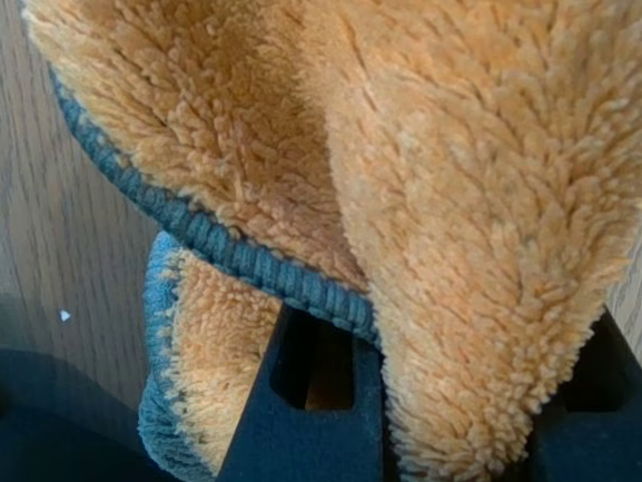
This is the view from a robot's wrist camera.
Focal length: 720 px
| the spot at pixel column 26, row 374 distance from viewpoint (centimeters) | 54.1 |
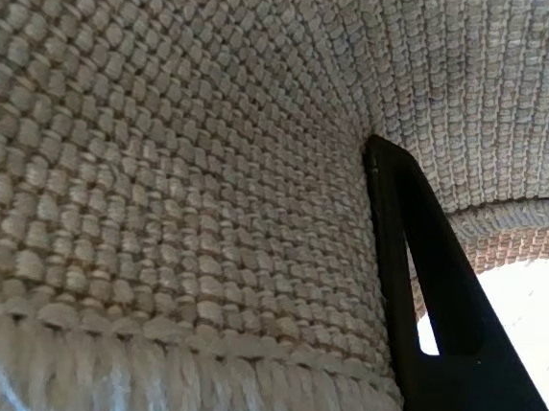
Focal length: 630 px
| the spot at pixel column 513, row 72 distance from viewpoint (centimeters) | 12.6 |
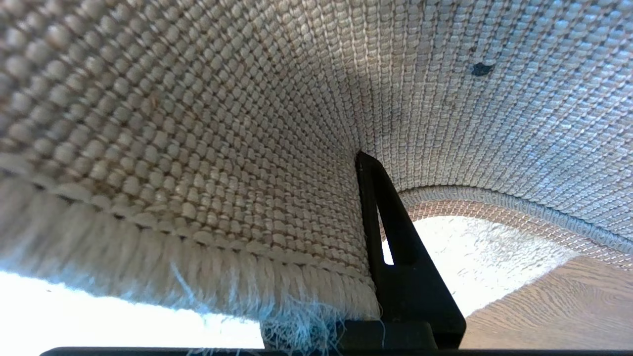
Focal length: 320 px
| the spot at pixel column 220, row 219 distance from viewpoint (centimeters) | 7.7 |
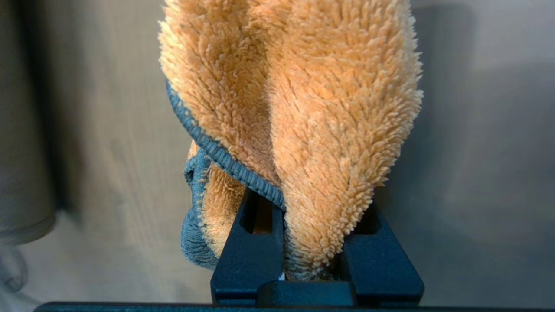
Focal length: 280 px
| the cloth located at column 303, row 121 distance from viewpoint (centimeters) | 6.8 |
